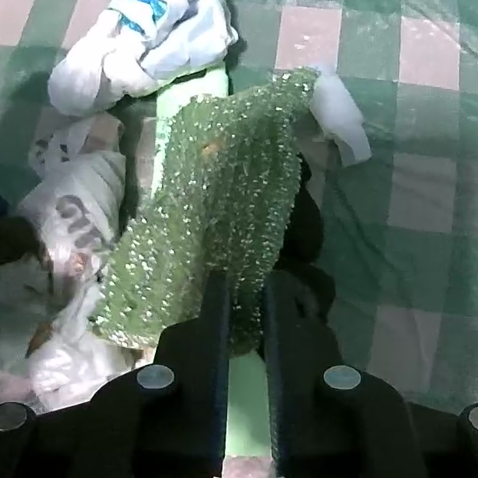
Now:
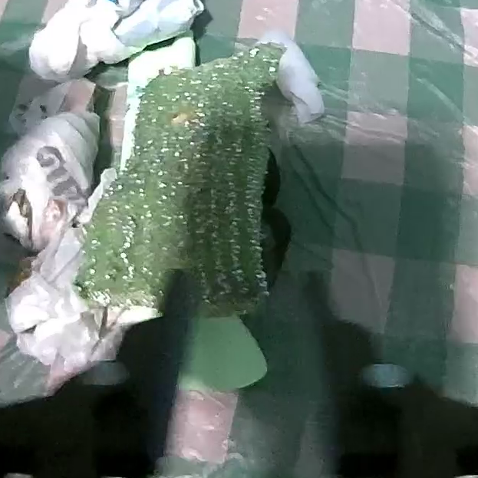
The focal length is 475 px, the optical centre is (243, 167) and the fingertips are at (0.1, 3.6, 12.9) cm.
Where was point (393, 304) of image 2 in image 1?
[437, 362]
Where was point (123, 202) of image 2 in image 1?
[146, 236]
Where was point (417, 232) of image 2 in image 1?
[466, 284]
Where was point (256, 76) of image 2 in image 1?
[287, 102]
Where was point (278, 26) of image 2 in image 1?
[319, 56]
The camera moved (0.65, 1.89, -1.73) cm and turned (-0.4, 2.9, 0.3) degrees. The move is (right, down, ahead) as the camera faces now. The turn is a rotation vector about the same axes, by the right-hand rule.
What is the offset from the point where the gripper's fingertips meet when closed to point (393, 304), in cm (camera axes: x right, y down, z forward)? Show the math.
Same point in image 1: (437, 362)
Lens distortion: too large to triangulate
Depth ~ 19.8 cm
Right of the camera ~ 6.7 cm
Down from the camera ~ 6.1 cm
From the fingertips = (right, down, depth) - fingertips = (6.7, 6.1, 19.8) - (0.1, 3.6, 12.9) = (6.6, 2.5, 6.9) cm
Would the fingertips close on that exact spot? no
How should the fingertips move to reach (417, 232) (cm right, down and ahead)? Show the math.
Same point in image 1: (466, 284)
Lens distortion: too large to triangulate
Depth ~ 20.7 cm
Right of the camera ~ 8.0 cm
Down from the camera ~ 3.0 cm
From the fingertips = (right, down, depth) - fingertips = (8.0, 3.0, 20.7) - (0.1, 3.6, 12.9) = (7.9, -0.6, 7.8) cm
Would the fingertips close on that exact spot? no
